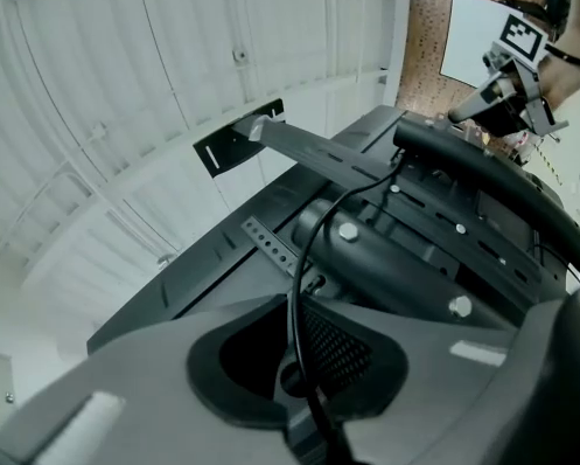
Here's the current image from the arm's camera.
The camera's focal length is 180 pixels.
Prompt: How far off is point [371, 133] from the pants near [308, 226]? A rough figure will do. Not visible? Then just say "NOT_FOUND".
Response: NOT_FOUND

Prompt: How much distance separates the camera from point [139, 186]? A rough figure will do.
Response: approximately 1007 millimeters

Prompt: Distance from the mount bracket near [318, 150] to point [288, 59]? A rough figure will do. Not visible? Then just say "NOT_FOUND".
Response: approximately 1842 millimeters

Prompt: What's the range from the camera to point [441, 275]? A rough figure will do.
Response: approximately 100 millimeters

